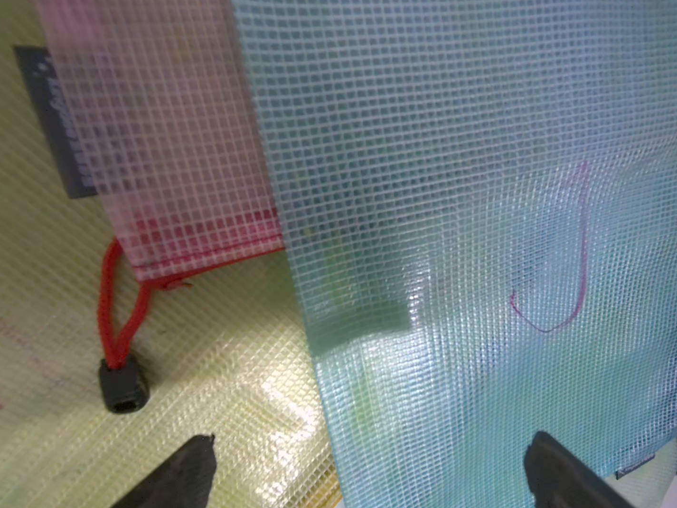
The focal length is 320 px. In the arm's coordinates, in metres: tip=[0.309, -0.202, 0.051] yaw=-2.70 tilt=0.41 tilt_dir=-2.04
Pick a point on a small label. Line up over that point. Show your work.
Small label: at (634, 467)
Where the gripper would land: (342, 379)
Error right in the image ≈ 0.203 m
Error up in the image ≈ -0.102 m
Image right, in the arm's axes = (cos(yaw), sin(yaw)) = (cos(-2.70), sin(-2.70)) = (-0.904, -0.427)
Image up, in the arm's axes = (-sin(yaw), cos(yaw)) = (0.427, -0.904)
Move = error right × image right + error up × image up = 0.203 × (-0.904, -0.427) + (-0.102) × (0.427, -0.904) = (-0.227, 0.006) m
New position = tip + move = (0.309, -0.202) + (-0.227, 0.006) = (0.082, -0.196) m
Distance to move = √((-0.227)² + 0.006²) = 0.227 m
Already lined up (within 0.02 m)? 0.227 ≥ 0.02, so no
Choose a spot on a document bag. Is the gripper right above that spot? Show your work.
Document bag: at (487, 234)
Where the gripper would land: (342, 379)
Error right in the image ≈ 0.057 m
Error up in the image ≈ 0.055 m
Image right, in the arm's axes = (cos(yaw), sin(yaw)) = (cos(-2.70), sin(-2.70)) = (-0.904, -0.427)
Image up, in the arm's axes = (-sin(yaw), cos(yaw)) = (0.427, -0.904)
Move = error right × image right + error up × image up = 0.057 × (-0.904, -0.427) + 0.055 × (0.427, -0.904) = (-0.028, -0.074) m
New position = tip + move = (0.309, -0.202) + (-0.028, -0.074) = (0.281, -0.276) m
Distance to move = √((-0.028)² + (-0.074)²) = 0.079 m
Lined up (within 0.02 m)? 0.079 ≥ 0.02, so no
